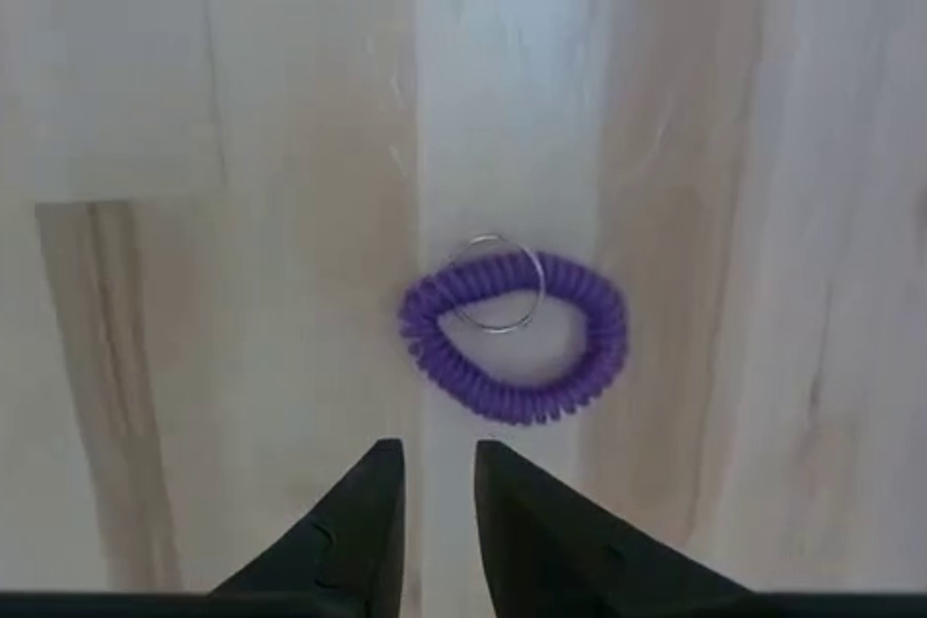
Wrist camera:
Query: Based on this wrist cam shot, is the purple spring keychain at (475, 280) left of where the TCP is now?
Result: No
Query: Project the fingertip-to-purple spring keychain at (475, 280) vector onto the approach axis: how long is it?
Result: 54 mm
